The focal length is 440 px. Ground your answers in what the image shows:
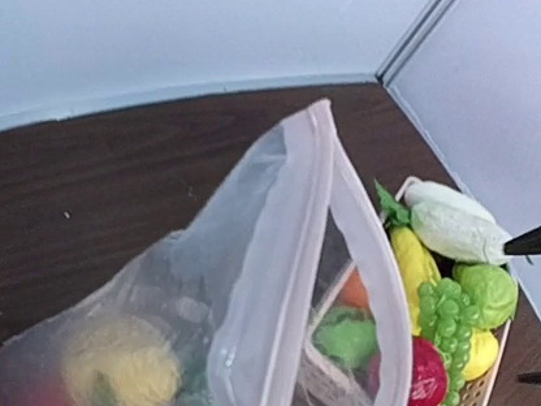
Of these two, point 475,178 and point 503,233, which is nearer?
point 503,233

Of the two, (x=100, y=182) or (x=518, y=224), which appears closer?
(x=100, y=182)

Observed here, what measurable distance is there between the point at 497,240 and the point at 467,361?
0.439 feet

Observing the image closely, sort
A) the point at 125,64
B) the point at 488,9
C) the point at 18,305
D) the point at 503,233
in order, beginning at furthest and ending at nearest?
the point at 488,9 → the point at 125,64 → the point at 503,233 → the point at 18,305

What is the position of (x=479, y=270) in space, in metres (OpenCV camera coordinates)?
(0.215, 0.065, 0.412)

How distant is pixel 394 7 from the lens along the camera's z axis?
68.0cm

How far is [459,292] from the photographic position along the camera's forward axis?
15.36 inches

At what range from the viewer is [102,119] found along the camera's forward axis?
1.652ft

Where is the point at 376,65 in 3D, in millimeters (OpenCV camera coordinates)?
(205, -269, 809)

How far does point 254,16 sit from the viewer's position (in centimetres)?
55.7

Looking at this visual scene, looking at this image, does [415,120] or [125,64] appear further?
[415,120]

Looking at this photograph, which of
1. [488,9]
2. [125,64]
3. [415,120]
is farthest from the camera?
[415,120]

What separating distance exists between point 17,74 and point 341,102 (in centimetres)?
49.1

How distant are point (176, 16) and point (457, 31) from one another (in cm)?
49.9

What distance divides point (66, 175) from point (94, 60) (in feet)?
0.48

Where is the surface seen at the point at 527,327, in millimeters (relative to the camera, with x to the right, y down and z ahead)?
(415, 189, 600)

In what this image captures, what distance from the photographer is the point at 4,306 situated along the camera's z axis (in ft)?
1.12

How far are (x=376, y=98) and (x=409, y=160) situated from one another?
0.468ft

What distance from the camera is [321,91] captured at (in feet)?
2.31

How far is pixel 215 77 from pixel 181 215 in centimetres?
24.9

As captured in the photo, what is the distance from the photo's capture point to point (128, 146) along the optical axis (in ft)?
1.62

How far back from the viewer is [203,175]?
0.51 metres

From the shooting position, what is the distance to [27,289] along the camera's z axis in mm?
359
